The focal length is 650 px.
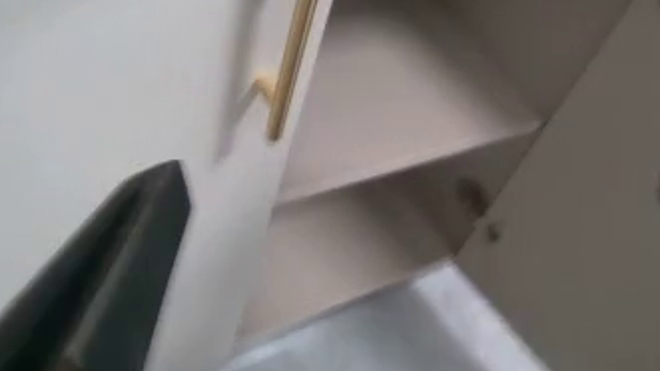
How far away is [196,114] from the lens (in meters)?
0.421

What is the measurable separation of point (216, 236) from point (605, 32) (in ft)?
1.496

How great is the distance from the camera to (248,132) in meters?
0.462

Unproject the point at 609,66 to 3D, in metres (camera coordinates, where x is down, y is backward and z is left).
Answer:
(-0.128, -0.683, -0.302)

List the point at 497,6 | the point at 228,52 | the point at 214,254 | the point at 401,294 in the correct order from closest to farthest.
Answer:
the point at 228,52, the point at 214,254, the point at 497,6, the point at 401,294

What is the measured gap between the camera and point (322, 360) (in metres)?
0.964

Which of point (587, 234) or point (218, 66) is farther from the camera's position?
point (587, 234)

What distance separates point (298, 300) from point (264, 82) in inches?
20.49

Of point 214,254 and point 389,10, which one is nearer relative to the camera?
point 214,254

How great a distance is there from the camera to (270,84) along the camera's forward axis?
431mm

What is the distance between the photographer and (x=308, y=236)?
96.0 centimetres

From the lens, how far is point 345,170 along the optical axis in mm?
650

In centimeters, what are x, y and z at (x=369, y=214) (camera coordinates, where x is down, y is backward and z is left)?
(4.6, -101.2, -6.4)

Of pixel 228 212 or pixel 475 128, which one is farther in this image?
pixel 475 128

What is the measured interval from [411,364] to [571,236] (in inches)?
13.35

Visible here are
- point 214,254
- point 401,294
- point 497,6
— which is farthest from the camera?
point 401,294

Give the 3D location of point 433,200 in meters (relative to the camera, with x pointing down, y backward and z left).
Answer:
(0.023, -0.981, -0.159)

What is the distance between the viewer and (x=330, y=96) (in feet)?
2.244

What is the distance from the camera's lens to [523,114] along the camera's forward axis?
76.7 cm

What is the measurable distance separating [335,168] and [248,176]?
163mm

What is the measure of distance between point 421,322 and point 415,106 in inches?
17.50

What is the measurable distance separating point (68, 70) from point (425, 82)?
470mm

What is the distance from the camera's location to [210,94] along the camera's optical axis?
1.361ft
